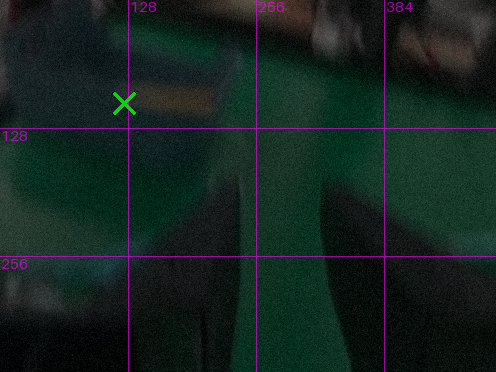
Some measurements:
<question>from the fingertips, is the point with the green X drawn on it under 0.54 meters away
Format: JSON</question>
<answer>{"result": true}</answer>
